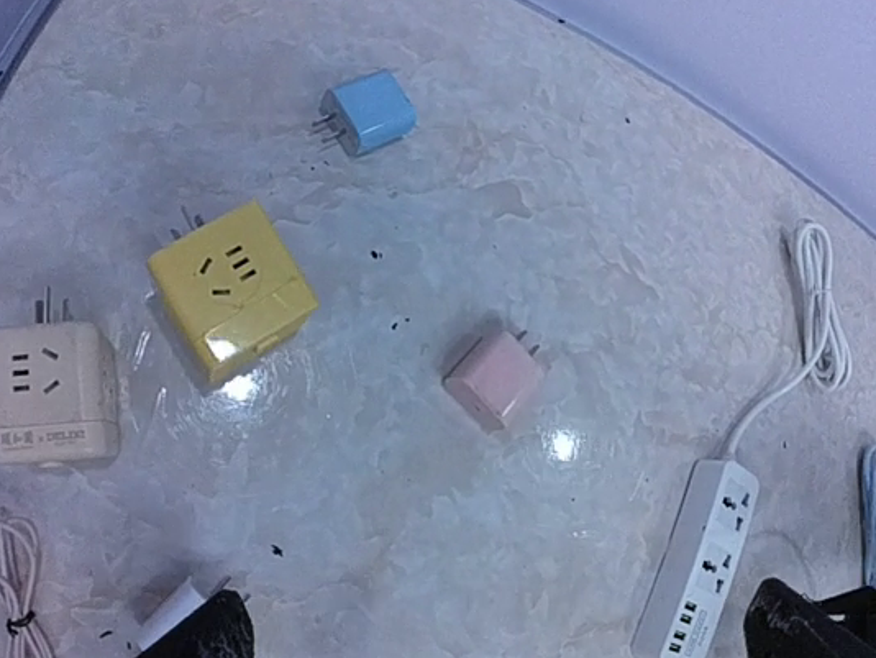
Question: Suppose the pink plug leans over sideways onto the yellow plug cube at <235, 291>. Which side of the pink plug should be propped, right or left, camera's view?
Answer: Left

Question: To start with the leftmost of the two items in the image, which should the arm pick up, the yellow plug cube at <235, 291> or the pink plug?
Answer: The yellow plug cube

